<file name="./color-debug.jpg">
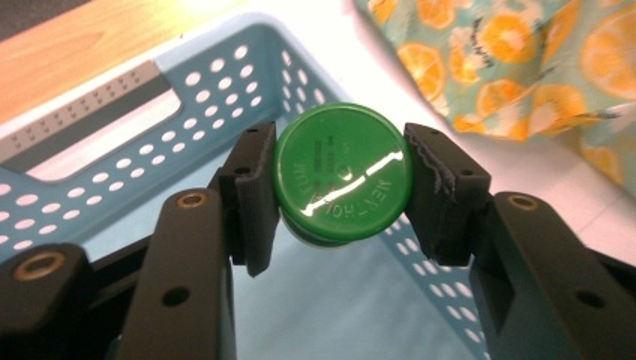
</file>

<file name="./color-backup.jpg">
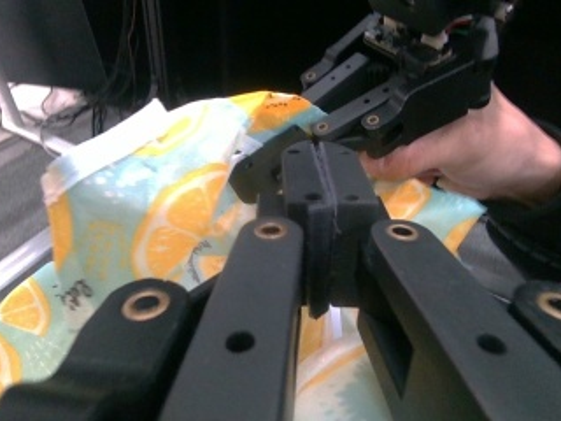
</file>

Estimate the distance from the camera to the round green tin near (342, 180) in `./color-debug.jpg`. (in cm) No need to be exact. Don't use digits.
nine centimetres
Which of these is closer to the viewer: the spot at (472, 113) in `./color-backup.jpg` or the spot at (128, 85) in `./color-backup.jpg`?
the spot at (472, 113) in `./color-backup.jpg`
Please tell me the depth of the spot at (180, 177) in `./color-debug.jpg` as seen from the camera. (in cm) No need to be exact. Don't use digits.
twenty-two centimetres
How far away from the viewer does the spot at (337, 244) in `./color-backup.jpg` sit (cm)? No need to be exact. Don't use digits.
nine centimetres
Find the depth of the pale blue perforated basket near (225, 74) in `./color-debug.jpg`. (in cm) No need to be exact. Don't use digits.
eighteen centimetres
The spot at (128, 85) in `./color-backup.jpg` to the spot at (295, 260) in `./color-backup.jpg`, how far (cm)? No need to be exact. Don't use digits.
one hundred eighty-two centimetres
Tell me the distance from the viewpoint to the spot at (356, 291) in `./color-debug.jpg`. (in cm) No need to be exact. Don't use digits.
twenty centimetres
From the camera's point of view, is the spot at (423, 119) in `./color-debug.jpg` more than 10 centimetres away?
yep
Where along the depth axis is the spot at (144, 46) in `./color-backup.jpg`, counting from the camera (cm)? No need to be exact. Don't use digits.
one hundred fifty-four centimetres
